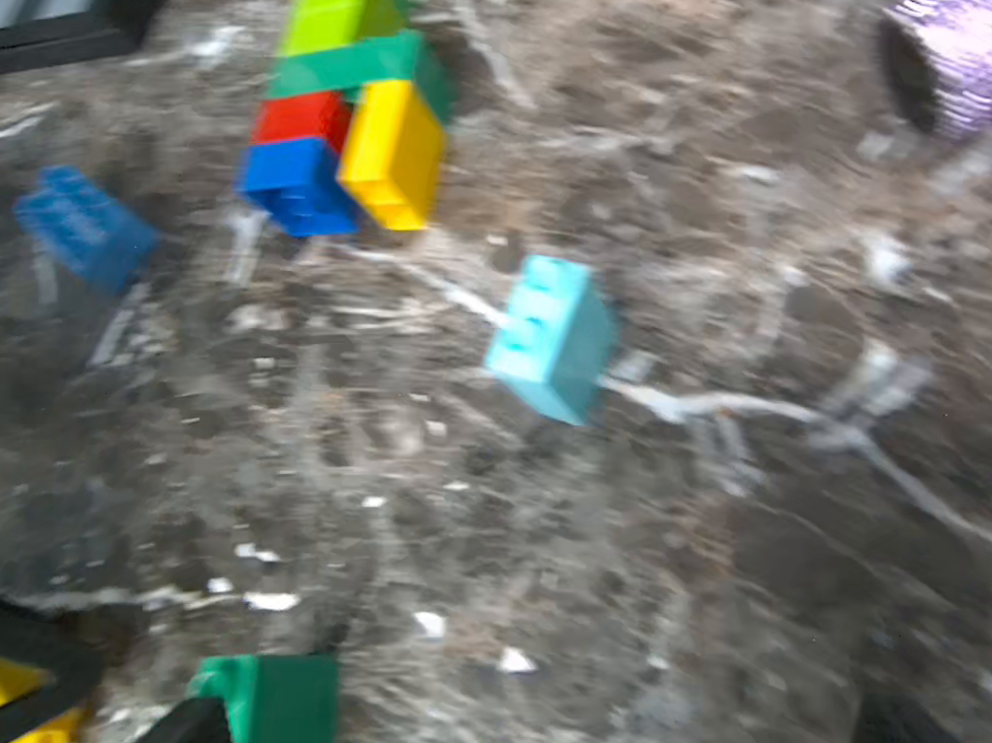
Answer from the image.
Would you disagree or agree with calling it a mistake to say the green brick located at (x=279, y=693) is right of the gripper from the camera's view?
Agree
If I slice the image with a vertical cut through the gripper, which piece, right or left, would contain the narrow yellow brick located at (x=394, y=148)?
Left
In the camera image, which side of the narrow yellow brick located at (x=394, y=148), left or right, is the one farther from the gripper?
Left
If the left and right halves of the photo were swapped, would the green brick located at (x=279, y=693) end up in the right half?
Yes
